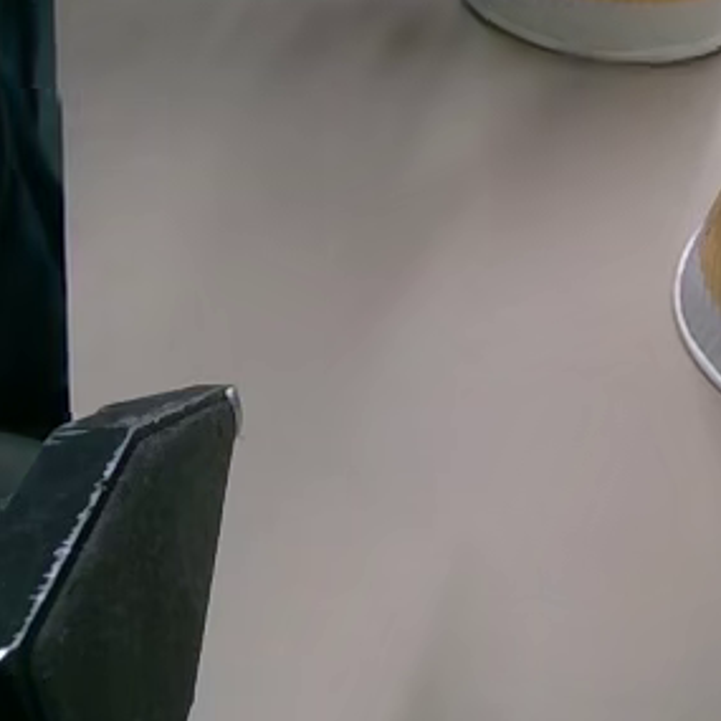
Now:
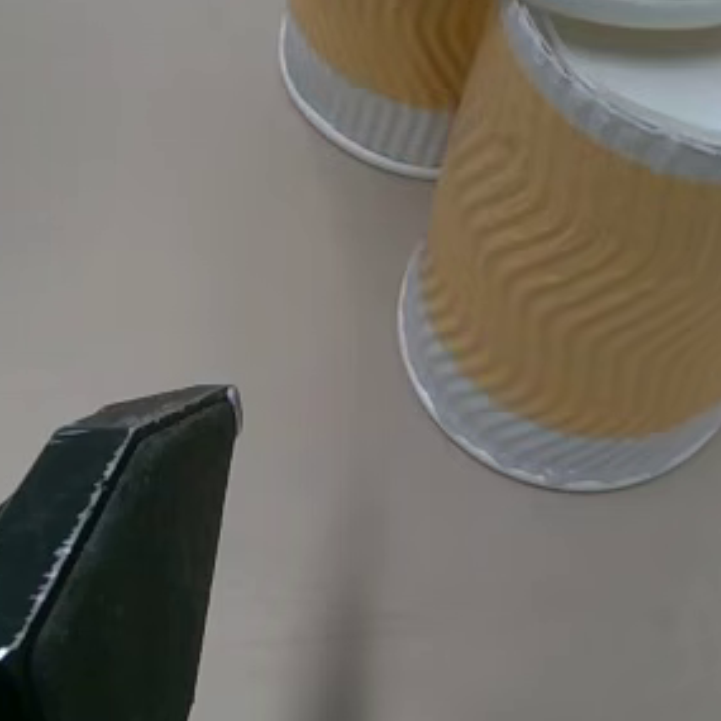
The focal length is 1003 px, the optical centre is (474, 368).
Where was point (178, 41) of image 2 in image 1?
[583, 260]
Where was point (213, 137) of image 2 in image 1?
[605, 356]
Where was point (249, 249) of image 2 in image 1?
[627, 470]
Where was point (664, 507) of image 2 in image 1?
out of view
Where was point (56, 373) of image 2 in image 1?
[451, 559]
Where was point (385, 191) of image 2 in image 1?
out of view
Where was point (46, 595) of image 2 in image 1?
on the gripper
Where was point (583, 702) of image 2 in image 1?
out of view
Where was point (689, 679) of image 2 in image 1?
out of view
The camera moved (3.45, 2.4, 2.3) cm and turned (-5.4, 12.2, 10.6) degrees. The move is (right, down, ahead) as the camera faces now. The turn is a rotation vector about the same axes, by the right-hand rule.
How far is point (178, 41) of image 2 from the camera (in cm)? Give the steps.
Match in image 1: (583, 260)
Lens distortion: small
With the camera's turn undone = (583, 260) rotated by (5.4, -12.2, -10.6) degrees = (339, 164)
Shift in x = 339 − 178 = 161 px
Pixels from centre = 339 − 474 = -135 px
Depth = (focal length × move right − pixels from centre × move ahead) ÷ shift = (1003 × 3.45 − (-135) × 2.3) ÷ 161 = (3460.35 − (-310.5)) ÷ 161 = 3770.85 ÷ 161 = 23.4 cm
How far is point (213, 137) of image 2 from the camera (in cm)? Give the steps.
Match in image 1: (605, 356)
Lens distortion: small
With the camera's turn undone = (605, 356) rotated by (5.4, -12.2, -10.6) degrees = (378, 257)
Shift in x = 378 − 213 = 165 px
Pixels from centre = 378 − 474 = -96 px
Depth = (focal length × move right − pixels from centre × move ahead) ÷ shift = (1003 × 3.45 − (-96) × 2.3) ÷ 165 = (3460.35 − (-220.8)) ÷ 165 = 3681.15 ÷ 165 = 22.3 cm
